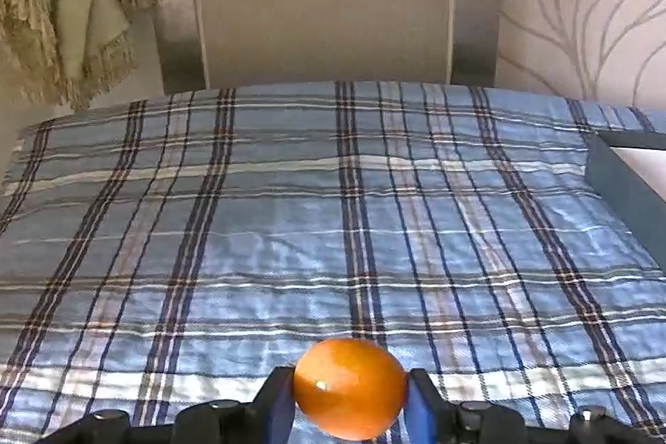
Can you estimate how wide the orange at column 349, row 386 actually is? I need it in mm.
About 33 mm.
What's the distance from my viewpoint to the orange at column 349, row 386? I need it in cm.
Somewhere near 14.3 cm.
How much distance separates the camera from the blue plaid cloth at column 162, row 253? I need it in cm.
Maybe 32.0 cm.
